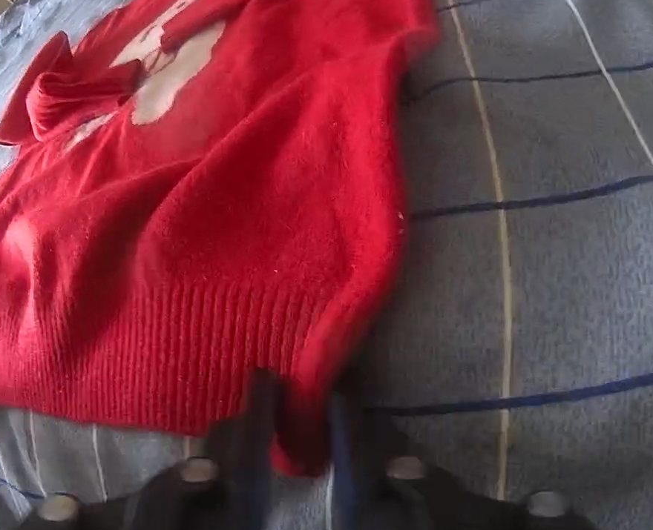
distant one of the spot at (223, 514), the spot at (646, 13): the spot at (646, 13)
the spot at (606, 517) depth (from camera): 78 mm
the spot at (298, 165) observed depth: 127 mm
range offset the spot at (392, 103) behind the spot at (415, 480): 34 mm
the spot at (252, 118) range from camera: 139 mm
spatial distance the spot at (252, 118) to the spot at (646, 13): 154 mm
